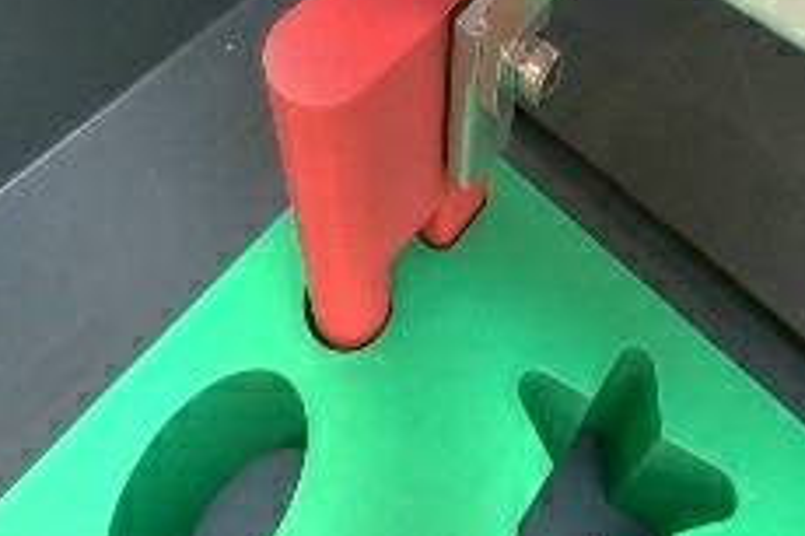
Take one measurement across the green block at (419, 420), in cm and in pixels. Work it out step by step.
True span ≈ 19.2 cm
Edge pixels: (82, 420), (792, 420)
Span in the image = 792 - 82 = 710 px
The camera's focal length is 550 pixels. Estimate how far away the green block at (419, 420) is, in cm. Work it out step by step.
Depth = focal length · true span / span in the image = 550 · 19.2 / 710 = 14.9 cm
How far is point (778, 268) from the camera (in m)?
0.208
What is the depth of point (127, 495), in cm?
14.0
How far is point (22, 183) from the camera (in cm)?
24.8
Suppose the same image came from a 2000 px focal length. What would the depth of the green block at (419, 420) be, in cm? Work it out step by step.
Depth = focal length · true span / span in the image = 2000 · 19.2 / 710 = 54.1 cm
